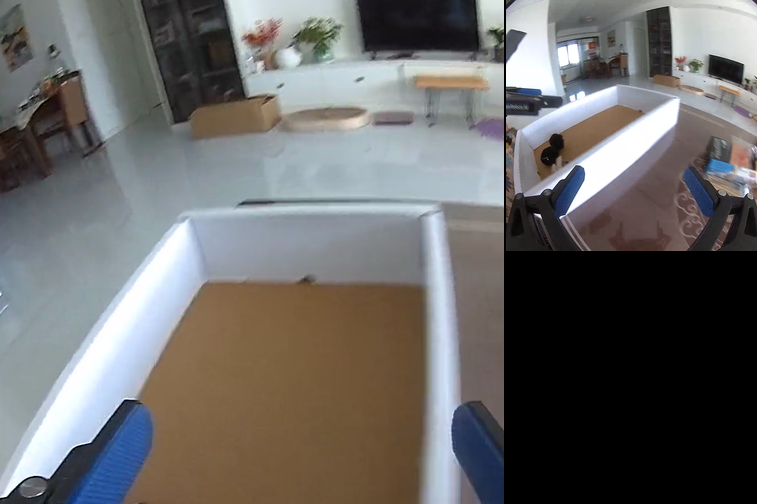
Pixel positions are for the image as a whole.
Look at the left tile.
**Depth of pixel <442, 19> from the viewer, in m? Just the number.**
2.14

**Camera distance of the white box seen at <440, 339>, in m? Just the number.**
0.25

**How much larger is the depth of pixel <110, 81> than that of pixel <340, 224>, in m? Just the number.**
3.39

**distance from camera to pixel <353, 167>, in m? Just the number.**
1.97

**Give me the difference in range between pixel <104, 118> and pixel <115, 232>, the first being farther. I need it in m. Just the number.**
1.69

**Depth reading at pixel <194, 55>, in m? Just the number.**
2.93

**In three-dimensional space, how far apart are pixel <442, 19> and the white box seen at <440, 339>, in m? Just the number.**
2.77

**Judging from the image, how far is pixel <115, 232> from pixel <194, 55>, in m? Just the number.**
1.69

